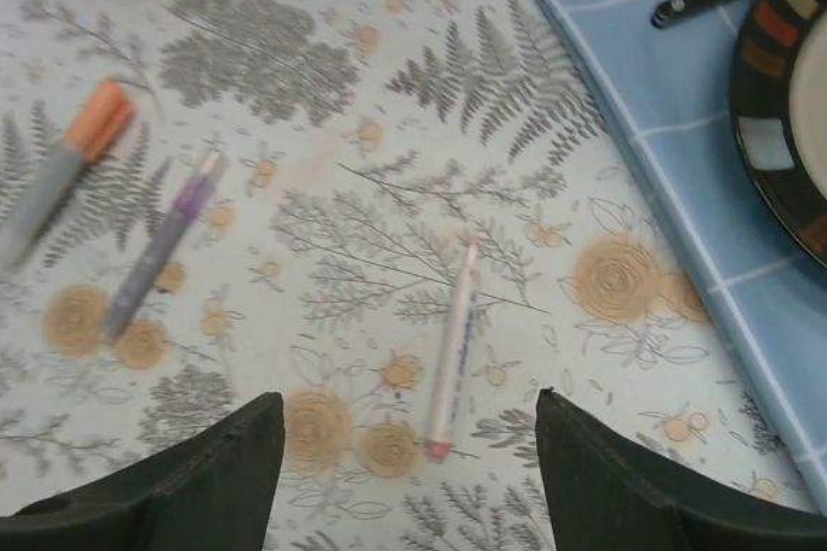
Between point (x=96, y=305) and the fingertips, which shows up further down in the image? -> the fingertips
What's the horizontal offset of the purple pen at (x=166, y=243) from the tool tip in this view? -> left 13.6 centimetres
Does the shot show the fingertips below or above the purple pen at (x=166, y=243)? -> below
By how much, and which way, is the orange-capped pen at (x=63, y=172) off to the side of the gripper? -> left 19.2 centimetres
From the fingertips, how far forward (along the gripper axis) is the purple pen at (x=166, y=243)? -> about 15.3 centimetres
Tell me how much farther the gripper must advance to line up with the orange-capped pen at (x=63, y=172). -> about 18.0 centimetres
